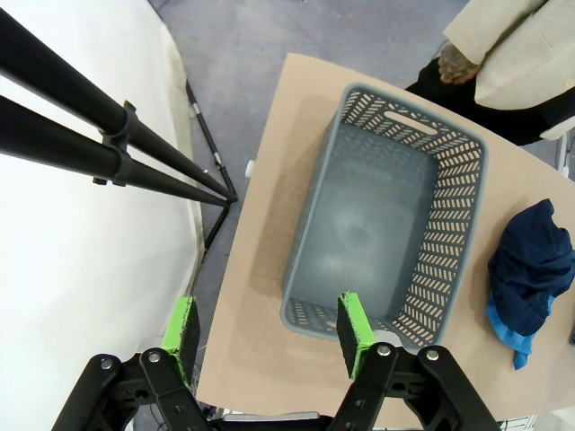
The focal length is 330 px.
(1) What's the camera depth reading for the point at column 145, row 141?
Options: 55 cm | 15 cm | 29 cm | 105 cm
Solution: 29 cm
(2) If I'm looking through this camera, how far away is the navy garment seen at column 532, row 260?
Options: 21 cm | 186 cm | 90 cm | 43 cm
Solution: 43 cm
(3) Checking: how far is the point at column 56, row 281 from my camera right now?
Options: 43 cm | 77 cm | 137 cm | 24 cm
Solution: 43 cm
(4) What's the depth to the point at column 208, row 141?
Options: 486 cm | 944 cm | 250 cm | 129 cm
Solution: 129 cm
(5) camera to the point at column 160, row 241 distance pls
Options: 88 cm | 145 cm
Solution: 88 cm
